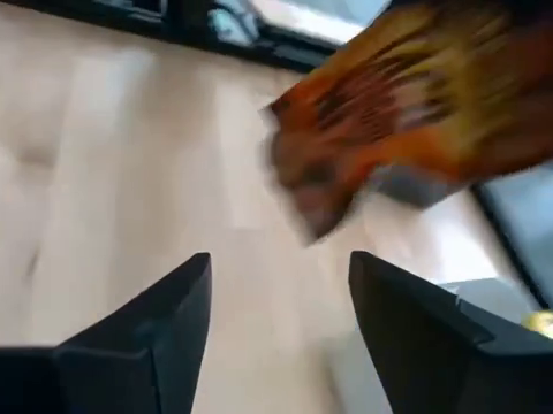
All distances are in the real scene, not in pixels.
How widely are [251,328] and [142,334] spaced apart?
22.3cm

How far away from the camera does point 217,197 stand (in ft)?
1.07

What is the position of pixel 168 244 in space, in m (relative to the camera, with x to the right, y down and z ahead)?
(-0.083, 0.029, 0.280)

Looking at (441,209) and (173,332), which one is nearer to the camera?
(173,332)

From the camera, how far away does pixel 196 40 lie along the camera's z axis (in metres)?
0.43

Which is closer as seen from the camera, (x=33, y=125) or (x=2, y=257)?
(x=2, y=257)

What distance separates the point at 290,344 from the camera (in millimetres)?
277

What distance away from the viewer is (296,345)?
0.28 m

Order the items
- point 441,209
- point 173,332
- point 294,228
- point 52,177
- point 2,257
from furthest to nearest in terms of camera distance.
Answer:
point 441,209
point 294,228
point 52,177
point 2,257
point 173,332

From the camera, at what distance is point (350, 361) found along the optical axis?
0.25 metres

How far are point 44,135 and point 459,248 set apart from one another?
422 mm

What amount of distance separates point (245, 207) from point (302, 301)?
9.4cm

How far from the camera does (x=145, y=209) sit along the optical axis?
28.8 cm

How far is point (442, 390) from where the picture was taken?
0.07 metres

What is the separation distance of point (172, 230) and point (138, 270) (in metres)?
0.04

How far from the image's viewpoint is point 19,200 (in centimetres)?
24.9

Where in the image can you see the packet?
[429, 105]

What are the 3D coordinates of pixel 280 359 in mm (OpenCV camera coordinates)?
(2, 109, 267)
